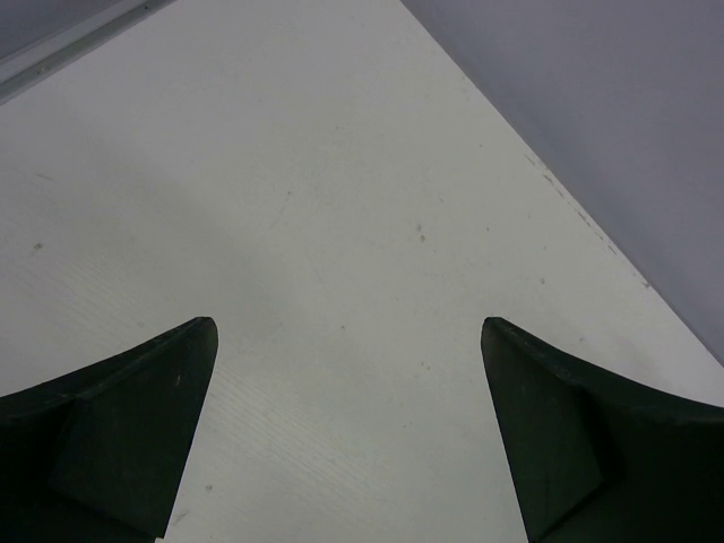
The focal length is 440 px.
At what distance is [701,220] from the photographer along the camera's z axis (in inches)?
22.51

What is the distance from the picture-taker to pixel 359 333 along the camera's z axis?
382 mm

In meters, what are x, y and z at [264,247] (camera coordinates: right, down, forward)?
(-0.085, -0.023, 0.358)

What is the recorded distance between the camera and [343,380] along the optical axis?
36.2 centimetres

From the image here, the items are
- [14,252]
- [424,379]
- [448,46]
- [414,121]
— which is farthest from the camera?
[448,46]

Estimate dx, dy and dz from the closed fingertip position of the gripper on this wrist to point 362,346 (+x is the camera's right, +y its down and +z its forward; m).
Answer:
(0.002, 0.037, 0.232)

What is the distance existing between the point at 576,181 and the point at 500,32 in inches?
8.82

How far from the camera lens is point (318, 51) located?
44.4 cm

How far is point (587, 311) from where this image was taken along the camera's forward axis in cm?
55.8

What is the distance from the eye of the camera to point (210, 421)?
1.000ft

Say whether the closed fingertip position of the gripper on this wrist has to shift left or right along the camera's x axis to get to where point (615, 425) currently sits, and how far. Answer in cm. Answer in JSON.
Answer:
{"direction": "right", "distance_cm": 4.5}

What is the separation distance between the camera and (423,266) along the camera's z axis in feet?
1.44

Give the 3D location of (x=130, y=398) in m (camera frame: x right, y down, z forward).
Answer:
(-0.055, 0.029, 0.101)

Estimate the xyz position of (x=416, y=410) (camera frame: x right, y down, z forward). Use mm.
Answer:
(42, 120, 391)

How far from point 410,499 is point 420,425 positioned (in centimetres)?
6.0

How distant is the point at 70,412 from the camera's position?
8.2 cm

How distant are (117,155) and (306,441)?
0.25 m

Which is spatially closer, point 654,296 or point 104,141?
point 104,141

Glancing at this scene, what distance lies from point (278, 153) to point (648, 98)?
0.43m

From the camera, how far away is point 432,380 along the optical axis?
40.8cm

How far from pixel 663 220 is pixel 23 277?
0.70 metres

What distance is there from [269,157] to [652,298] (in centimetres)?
59.0

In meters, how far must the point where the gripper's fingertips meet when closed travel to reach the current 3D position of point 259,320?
0.21

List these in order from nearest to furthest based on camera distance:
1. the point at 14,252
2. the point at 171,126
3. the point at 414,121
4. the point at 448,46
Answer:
the point at 14,252
the point at 171,126
the point at 414,121
the point at 448,46

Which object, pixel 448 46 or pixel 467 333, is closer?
pixel 467 333

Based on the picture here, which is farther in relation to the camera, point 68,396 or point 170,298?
point 170,298

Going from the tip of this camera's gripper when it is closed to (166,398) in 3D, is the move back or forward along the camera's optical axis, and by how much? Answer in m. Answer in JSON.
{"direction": "back", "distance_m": 0.031}
